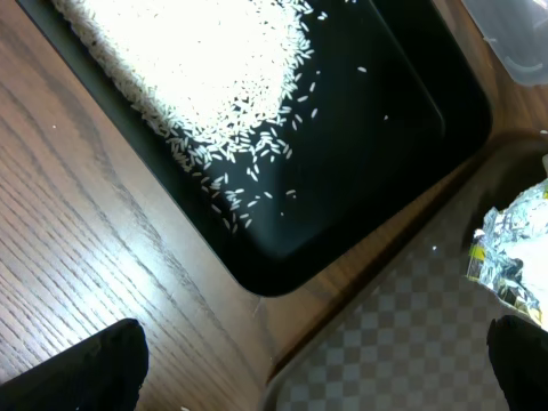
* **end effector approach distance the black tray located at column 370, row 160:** 7 inches
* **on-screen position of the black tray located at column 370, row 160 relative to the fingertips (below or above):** above
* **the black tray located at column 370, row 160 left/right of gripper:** right
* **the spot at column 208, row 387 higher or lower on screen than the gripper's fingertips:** lower
